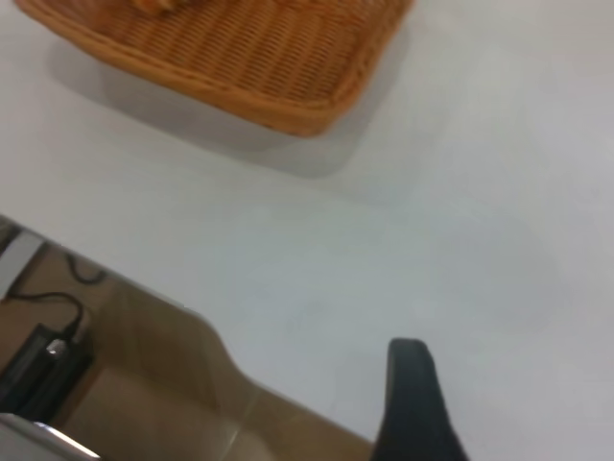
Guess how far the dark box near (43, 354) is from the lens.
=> Somewhere near 1.151 m.
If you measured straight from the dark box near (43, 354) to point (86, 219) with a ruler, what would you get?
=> Around 0.800 m, point to point.
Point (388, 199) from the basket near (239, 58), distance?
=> Roughly 0.184 m in a straight line.
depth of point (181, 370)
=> Around 1.205 m.
